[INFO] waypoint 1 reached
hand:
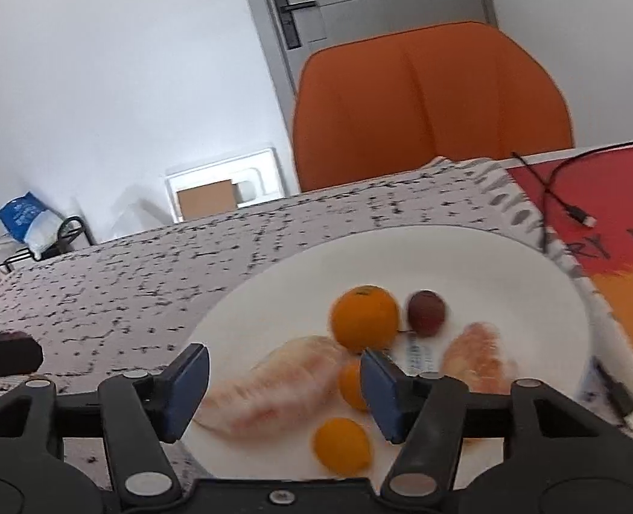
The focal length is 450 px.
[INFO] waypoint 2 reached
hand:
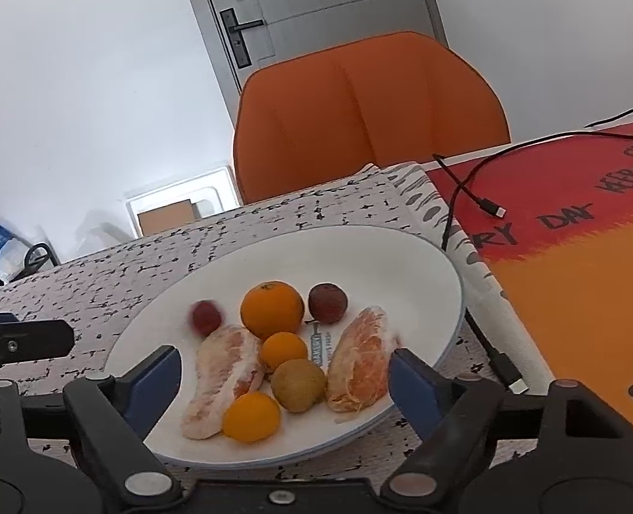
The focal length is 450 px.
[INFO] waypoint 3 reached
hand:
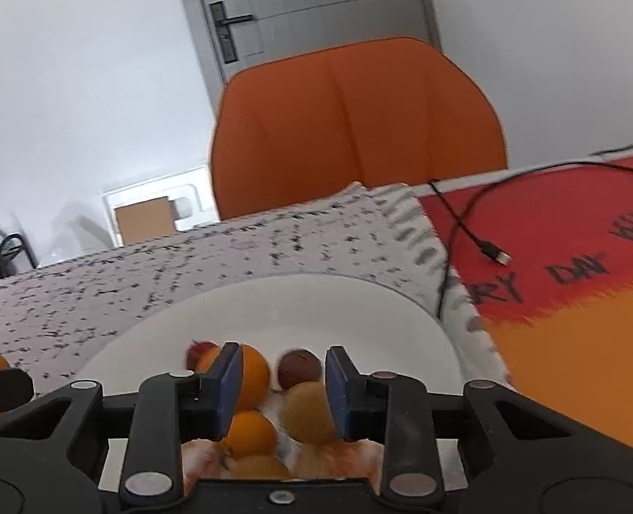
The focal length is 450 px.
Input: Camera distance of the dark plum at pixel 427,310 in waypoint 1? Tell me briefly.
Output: Roughly 23.6 centimetres from the viewpoint.
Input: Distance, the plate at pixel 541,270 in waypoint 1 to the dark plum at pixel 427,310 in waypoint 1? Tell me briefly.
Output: ~6.6 centimetres
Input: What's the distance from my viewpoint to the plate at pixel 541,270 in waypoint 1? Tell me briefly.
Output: Estimated at 21.6 centimetres.
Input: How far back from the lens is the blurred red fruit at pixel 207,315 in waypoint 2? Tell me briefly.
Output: The blurred red fruit at pixel 207,315 in waypoint 2 sits about 28.4 centimetres away.
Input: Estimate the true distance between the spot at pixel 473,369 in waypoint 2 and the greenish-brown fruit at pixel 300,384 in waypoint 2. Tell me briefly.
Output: About 8.6 centimetres, straight-line.
